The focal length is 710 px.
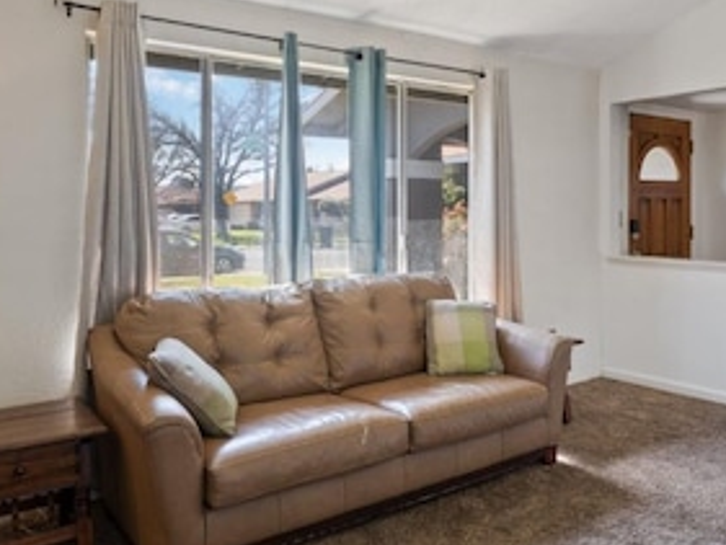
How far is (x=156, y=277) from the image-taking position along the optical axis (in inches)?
125

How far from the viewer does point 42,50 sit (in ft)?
9.62

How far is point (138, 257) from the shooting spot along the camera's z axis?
3.10 m

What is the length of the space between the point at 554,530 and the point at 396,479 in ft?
2.09

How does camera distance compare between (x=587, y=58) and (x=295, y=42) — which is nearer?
(x=295, y=42)

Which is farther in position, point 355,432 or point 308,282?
point 308,282

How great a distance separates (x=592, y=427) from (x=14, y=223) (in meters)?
3.09

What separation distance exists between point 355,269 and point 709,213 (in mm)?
3804

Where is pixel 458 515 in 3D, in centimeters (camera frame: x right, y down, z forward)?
(40, 97, 296)

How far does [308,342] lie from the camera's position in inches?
130

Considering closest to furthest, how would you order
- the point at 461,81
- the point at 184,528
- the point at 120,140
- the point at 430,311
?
the point at 184,528 → the point at 120,140 → the point at 430,311 → the point at 461,81

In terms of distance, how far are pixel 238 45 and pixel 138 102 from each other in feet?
2.18

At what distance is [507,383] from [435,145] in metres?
1.70

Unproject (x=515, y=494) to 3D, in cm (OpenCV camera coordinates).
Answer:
(67, 95, 314)

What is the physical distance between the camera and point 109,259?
305cm

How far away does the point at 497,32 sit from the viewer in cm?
417

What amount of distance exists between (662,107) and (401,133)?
2479mm

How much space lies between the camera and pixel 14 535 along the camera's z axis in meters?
2.60

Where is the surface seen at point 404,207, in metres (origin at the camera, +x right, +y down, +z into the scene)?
(0.26, -0.40, 4.24)

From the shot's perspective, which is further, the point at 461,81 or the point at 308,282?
the point at 461,81

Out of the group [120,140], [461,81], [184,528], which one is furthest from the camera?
[461,81]

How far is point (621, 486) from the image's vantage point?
3180 millimetres

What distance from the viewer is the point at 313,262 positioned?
380cm
